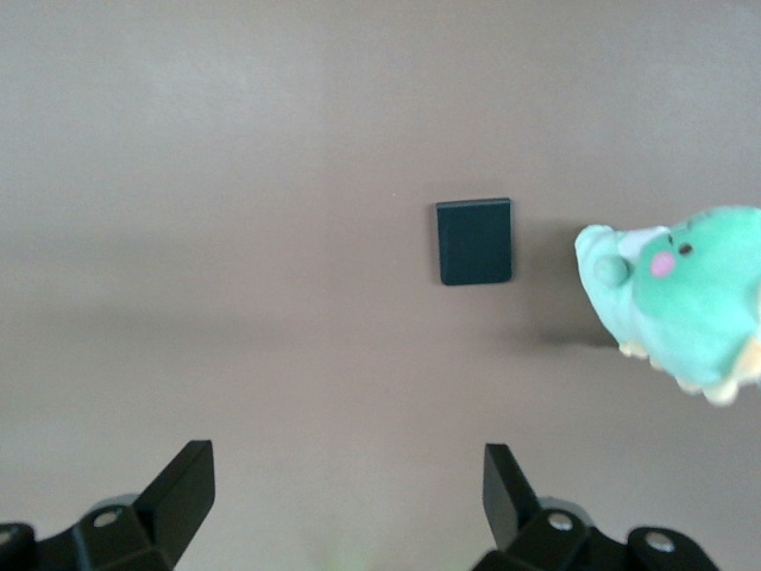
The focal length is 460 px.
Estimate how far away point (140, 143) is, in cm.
47.1
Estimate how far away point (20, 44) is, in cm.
45.7
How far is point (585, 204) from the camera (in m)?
0.444
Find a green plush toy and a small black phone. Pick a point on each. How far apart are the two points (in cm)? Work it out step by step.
Green plush toy: at (678, 296), depth: about 30.3 cm
Small black phone: at (476, 242), depth: about 45.8 cm
Difference in the image plane: about 11.5 cm
Depth difference = 45.8 - 30.3 = 15.5 cm
Straight-line distance = sqrt(difference in the image plane^2 + depth difference^2) = sqrt(11.5^2 + 15.5^2) = 19.3 cm
